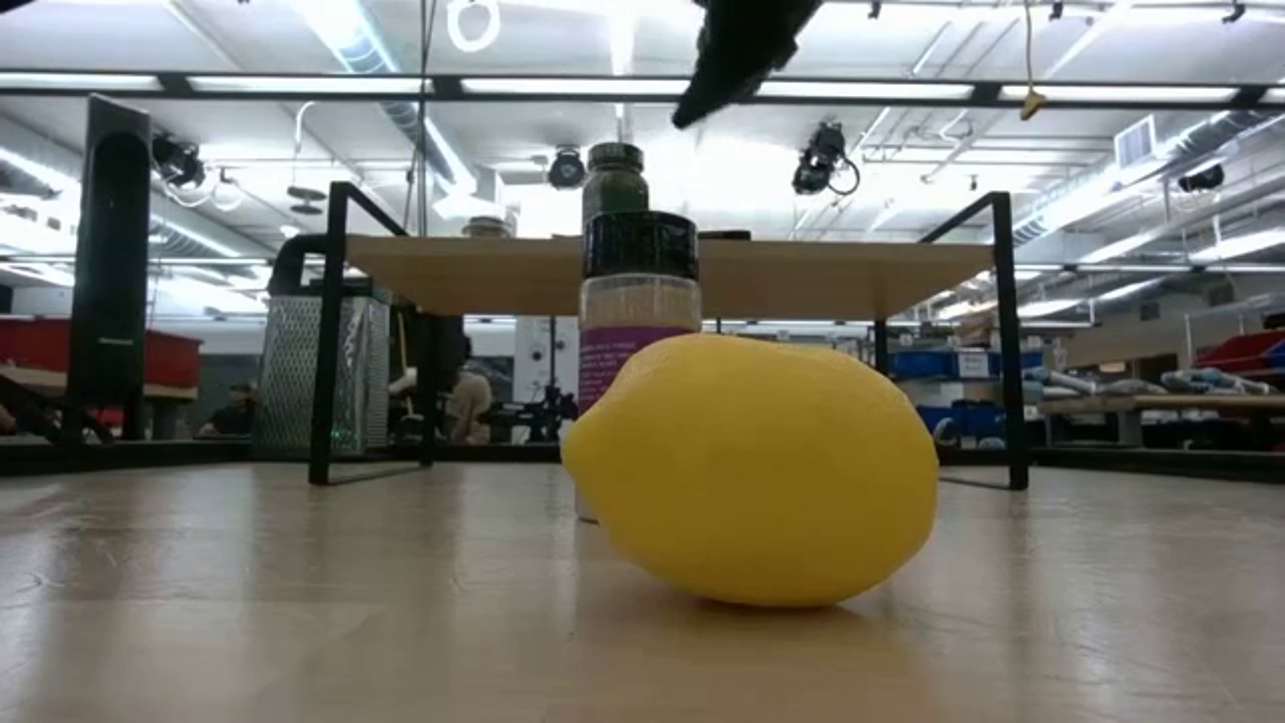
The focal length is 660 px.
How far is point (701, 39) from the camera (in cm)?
48.4
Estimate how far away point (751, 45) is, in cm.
44.6
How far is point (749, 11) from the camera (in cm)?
43.3
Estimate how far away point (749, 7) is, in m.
0.431
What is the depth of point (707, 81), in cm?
45.6
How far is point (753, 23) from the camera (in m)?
0.434
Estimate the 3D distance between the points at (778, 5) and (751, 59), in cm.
3.8
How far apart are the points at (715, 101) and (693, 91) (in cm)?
1.7
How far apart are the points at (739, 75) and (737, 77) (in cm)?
0.2
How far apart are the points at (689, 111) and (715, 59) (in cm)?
3.8
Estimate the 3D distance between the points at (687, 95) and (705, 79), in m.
0.016
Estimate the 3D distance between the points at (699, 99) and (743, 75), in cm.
3.4
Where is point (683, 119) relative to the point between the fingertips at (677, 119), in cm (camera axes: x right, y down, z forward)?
0.4, 0.1, -0.4
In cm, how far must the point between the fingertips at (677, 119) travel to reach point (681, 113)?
0.6
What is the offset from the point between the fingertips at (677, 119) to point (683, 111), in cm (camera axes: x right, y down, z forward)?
0.4, -0.4, -0.5
